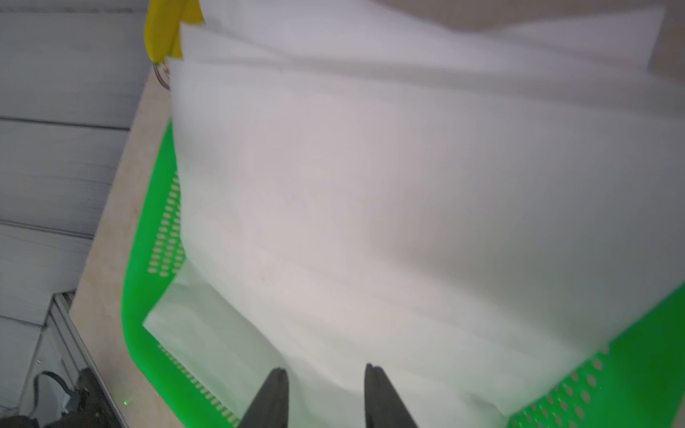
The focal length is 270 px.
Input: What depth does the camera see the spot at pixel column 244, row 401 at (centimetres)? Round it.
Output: Depth: 19 centimetres.
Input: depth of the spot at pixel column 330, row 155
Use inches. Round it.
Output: Close to 6 inches.
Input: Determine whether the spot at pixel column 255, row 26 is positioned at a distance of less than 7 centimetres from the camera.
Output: nope
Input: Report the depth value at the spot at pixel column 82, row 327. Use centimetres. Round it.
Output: Estimated at 48 centimetres.
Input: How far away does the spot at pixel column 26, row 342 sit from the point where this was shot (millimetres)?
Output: I'd estimate 499 millimetres.
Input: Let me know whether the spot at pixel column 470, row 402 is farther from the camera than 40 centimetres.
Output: nope
